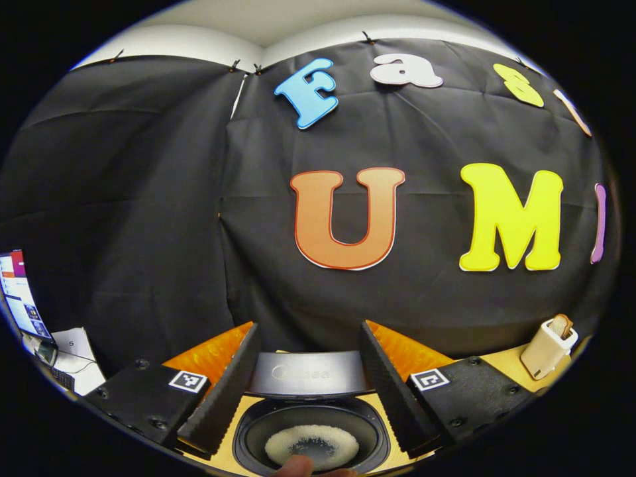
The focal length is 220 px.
- Please report the distance between the lens and the point at (228, 114). Give it in mm.
- I'd say 646 mm.
- Which one's nearer, the point at (195, 365) or the point at (362, 252)?
- The point at (195, 365), by the look of it.
- What's the distance between the point at (416, 320) and the point at (478, 240) in mm?
- Estimated: 270 mm.
- i need the depth for the point at (416, 320)
Give it in mm.
- Maybe 455 mm.
- Which sits in front relative to the camera, the point at (325, 268) or the point at (478, 240)?
- The point at (478, 240).
- Determine whether the point at (198, 269) is located at a distance greater than 400 mm from the camera. True or false?
- true
